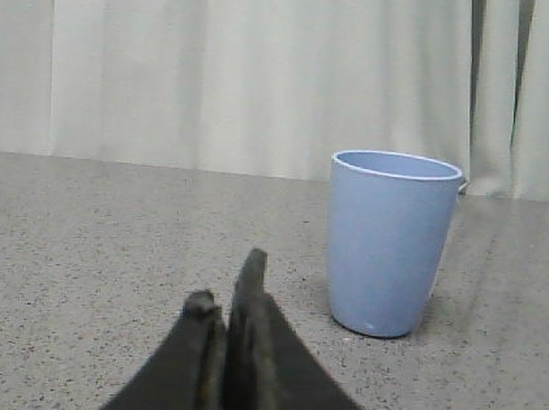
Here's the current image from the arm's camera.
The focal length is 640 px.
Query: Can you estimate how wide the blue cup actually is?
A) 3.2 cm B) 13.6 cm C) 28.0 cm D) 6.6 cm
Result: D
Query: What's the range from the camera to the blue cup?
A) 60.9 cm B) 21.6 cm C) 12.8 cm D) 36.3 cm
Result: D
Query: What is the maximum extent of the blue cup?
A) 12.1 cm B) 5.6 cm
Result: A
